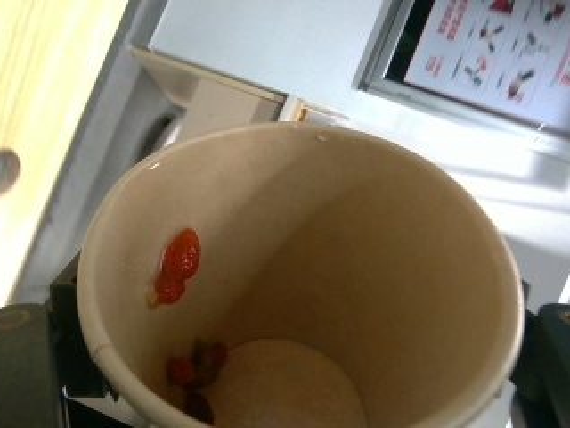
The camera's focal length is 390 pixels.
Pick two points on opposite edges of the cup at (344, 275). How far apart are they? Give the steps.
Real size ≈ 7.9 cm
Edge pixels: (79, 273), (517, 277)
Size in pixels = √((517 − 79)² + (277 − 273)²) = 438 px
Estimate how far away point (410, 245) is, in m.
0.096
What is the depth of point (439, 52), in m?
1.342
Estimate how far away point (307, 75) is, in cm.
143.0
